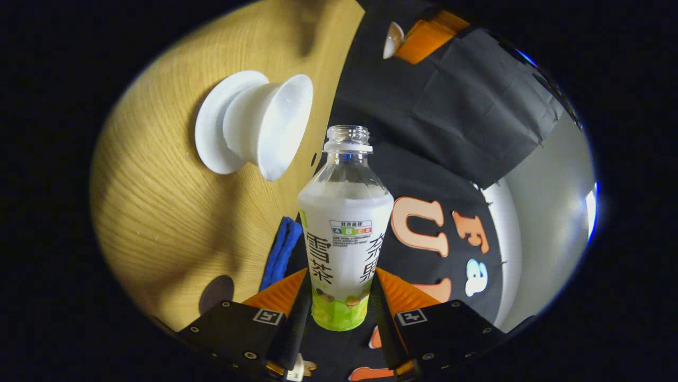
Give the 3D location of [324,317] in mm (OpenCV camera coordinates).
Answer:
(-13, 117, 108)

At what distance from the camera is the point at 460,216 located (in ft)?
2.541

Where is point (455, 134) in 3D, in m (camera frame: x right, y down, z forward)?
(0.725, -0.435, 0.830)

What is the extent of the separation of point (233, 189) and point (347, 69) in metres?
0.916

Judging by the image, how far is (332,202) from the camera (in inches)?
2.92

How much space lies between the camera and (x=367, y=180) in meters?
0.084

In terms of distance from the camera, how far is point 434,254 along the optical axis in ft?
1.859

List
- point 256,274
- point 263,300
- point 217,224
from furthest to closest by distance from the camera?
point 256,274 > point 217,224 > point 263,300

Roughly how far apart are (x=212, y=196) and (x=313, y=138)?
15.63 inches

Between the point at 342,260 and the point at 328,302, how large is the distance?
52 mm

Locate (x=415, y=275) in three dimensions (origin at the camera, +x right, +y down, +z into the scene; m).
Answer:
(0.264, 0.319, 0.494)

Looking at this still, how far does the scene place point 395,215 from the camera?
638 millimetres

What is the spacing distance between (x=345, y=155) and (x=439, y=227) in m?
0.762

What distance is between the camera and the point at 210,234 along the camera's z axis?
12.3cm

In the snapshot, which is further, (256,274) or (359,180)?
(256,274)

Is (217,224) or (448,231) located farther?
(448,231)

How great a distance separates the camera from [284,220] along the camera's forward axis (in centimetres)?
39.4

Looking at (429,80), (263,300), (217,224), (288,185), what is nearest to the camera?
(263,300)

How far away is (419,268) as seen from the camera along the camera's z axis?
51.6 centimetres

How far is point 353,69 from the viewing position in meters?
0.661

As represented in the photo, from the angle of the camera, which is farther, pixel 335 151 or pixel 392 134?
pixel 392 134

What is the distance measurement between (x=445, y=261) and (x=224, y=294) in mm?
739

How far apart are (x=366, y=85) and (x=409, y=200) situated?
72.2cm
